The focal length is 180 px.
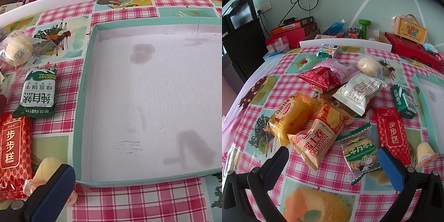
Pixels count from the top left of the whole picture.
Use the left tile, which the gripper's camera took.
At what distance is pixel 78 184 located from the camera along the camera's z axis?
171 millimetres

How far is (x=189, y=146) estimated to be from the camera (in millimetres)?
166

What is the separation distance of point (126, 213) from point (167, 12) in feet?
1.084

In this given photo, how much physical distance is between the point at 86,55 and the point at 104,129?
9.9 cm

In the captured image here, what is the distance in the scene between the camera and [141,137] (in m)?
0.182

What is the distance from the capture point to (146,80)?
22.2cm

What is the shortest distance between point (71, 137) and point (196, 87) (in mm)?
156

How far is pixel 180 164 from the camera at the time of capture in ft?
0.521

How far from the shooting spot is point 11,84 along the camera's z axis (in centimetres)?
27.1

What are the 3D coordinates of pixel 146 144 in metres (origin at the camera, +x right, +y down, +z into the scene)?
(0.034, 0.033, 0.177)

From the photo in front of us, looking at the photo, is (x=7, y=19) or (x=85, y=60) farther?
(x=7, y=19)

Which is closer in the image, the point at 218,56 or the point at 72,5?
the point at 218,56

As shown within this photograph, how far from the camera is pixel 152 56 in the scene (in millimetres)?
245

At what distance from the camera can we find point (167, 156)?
0.166 m

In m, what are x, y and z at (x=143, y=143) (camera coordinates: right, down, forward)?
(0.032, 0.032, 0.178)

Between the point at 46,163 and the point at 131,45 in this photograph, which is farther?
the point at 131,45

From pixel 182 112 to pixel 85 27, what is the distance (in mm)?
236
